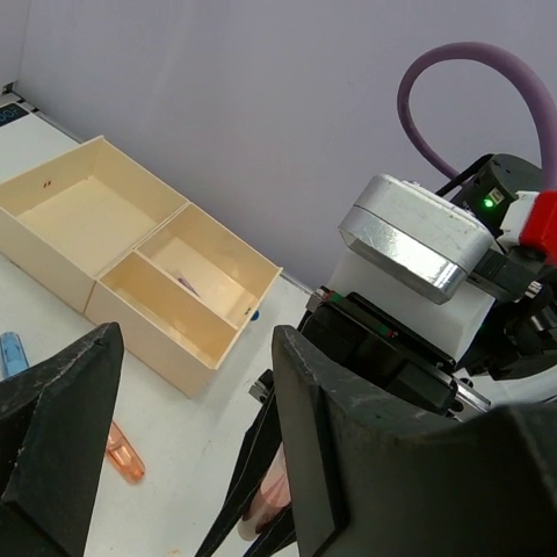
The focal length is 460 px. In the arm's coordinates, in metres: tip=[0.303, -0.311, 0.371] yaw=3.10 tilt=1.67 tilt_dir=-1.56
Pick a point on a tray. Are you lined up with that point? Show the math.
Tray: at (35, 262)
Going straight down, the gripper lands: below the picture
Gap right in the picture ≈ -0.090 m
Gap up in the picture ≈ 0.304 m
Picture right, in the arm's axes = (cos(yaw), sin(yaw)) = (cos(3.10), sin(3.10)) = (-0.999, 0.042)
Picture up, in the arm's axes = (-sin(yaw), cos(yaw)) = (-0.042, -0.999)
Move = gap right × picture right + gap up × picture up = -0.090 × (-0.999, 0.042) + 0.304 × (-0.042, -0.999) = (0.077, -0.307) m
New position = tip + move = (0.303, -0.311) + (0.077, -0.307) = (0.380, -0.618) m
Distance to move = √(0.077² + (-0.307)²) = 0.317 m
Lined up (within 0.02 m)? 0.317 ≥ 0.02, so no
